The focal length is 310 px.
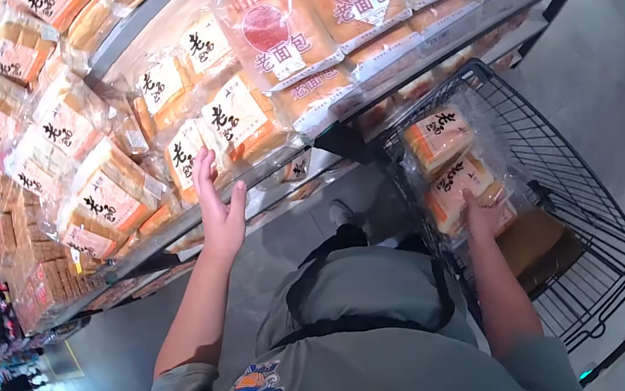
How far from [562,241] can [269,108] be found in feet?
2.613

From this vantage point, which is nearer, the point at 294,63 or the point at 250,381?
the point at 250,381

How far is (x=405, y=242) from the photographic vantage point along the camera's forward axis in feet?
4.608

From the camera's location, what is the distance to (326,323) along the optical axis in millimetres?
369

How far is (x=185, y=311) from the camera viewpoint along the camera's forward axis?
41.7 centimetres

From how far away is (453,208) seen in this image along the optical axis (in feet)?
2.162

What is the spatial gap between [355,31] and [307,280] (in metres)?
0.378

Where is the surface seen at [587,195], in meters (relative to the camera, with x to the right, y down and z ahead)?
(0.697, 0.026, 0.555)

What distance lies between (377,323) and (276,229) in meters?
1.339

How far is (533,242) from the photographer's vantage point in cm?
66.3

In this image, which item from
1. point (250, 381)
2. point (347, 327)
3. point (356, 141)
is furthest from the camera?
point (356, 141)

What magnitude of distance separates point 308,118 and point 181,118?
1.167 ft

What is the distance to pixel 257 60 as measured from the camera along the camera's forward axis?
438mm

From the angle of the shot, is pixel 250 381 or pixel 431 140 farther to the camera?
pixel 431 140

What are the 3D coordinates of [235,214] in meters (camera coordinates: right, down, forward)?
(-0.111, 0.029, 0.438)

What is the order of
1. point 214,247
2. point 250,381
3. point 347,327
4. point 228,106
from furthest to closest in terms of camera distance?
point 228,106, point 214,247, point 347,327, point 250,381

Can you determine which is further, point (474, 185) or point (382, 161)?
point (382, 161)

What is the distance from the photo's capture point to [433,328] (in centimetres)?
36.3

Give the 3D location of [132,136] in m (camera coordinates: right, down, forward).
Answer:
(-0.456, -0.132, 0.669)

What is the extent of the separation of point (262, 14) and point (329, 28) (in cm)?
10.4

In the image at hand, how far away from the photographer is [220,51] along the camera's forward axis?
0.621 metres

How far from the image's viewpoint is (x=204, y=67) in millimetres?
635

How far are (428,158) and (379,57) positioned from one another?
14.45 inches
